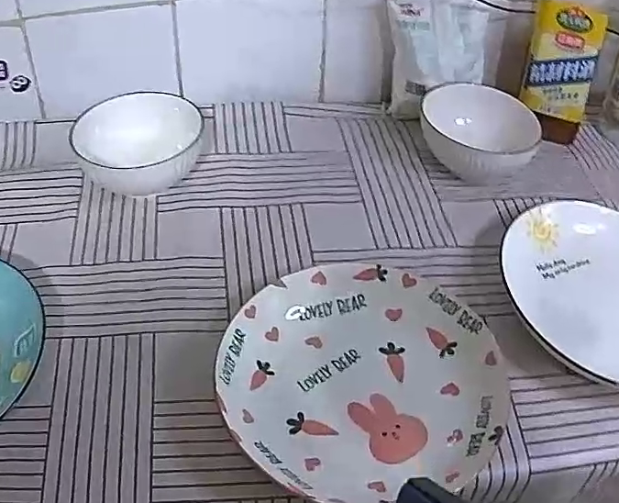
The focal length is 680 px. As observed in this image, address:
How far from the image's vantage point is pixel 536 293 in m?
0.544

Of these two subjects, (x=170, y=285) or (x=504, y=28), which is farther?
(x=504, y=28)

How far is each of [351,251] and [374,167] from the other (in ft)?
0.402

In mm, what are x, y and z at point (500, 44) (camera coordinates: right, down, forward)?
(218, -230, 725)

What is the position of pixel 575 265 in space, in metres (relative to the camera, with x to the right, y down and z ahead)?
(0.233, 0.007, 0.570)

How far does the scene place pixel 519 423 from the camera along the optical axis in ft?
1.514

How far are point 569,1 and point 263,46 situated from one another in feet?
1.034

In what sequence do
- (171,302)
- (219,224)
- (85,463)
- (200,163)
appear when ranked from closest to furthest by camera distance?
1. (85,463)
2. (171,302)
3. (219,224)
4. (200,163)

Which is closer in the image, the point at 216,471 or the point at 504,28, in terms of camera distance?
the point at 216,471

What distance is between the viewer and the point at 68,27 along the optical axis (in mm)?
630

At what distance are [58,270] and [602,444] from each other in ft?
1.464

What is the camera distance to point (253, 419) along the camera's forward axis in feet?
1.426

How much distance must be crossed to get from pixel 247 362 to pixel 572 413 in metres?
0.242

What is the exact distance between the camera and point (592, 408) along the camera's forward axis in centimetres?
47.4

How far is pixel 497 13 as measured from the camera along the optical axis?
695 millimetres

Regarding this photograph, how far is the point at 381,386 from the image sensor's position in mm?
468

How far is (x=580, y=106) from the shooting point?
0.686 metres

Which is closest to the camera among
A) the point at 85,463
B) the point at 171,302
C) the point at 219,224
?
the point at 85,463

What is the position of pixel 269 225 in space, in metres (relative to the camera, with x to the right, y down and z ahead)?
(-0.034, -0.022, 0.590)

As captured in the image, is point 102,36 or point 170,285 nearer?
point 170,285

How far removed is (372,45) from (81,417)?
1.570 ft

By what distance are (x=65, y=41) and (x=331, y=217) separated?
31.9cm

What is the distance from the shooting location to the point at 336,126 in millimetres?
703
